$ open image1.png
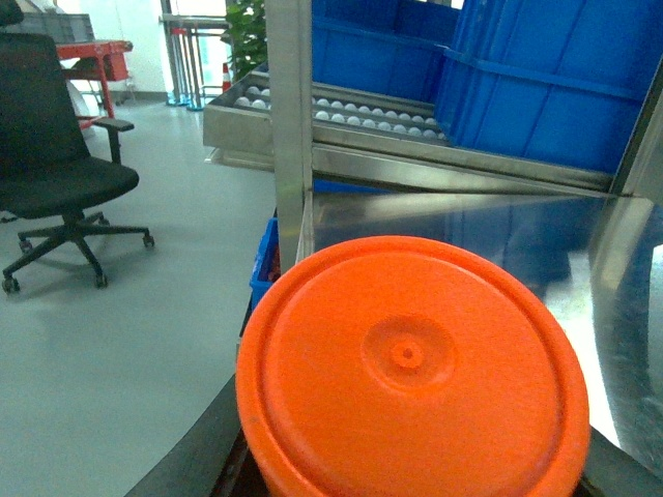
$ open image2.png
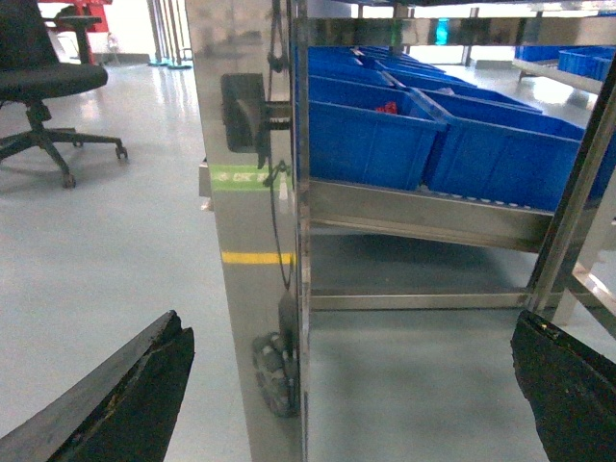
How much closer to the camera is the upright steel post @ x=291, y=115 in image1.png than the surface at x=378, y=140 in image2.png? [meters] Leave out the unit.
0.142
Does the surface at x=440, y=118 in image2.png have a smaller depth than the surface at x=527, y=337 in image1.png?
no
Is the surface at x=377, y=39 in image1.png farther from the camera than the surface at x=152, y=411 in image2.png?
yes
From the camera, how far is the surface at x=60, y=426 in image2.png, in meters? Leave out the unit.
0.063
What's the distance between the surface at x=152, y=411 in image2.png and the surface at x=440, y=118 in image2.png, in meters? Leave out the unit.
0.855
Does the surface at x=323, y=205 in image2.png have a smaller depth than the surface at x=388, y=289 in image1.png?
no
